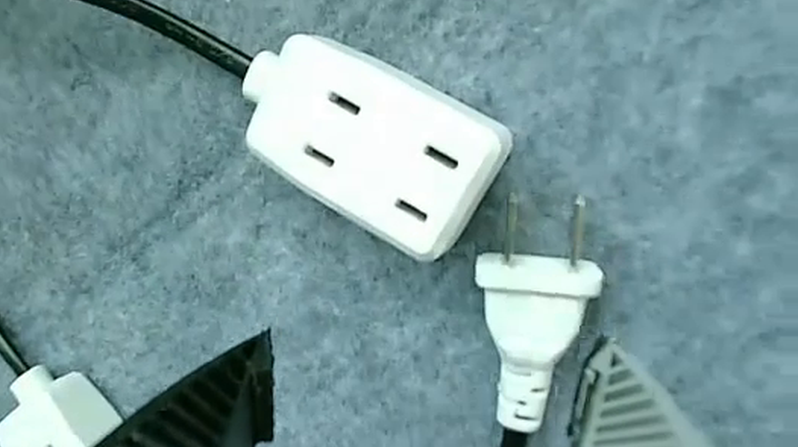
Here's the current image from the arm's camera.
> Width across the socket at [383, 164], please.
3.1 cm.
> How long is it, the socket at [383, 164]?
5.7 cm.
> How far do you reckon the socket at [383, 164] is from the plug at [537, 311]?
4.5 cm.
